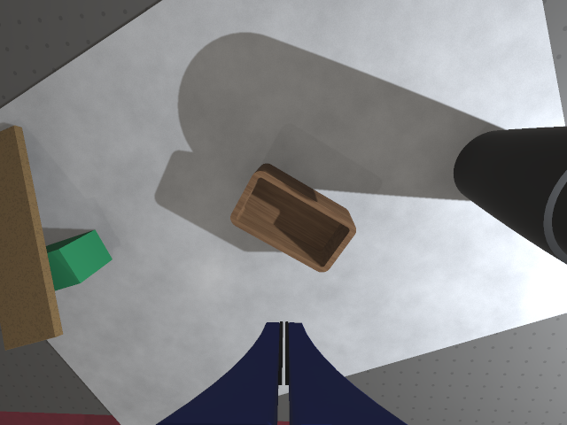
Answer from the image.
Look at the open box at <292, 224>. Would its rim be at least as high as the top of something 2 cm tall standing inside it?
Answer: Yes
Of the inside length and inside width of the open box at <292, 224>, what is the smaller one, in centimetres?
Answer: Approximately 5 cm
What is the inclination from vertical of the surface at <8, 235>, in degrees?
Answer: Approximately 68°
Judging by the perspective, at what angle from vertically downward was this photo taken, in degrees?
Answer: Approximately 19°
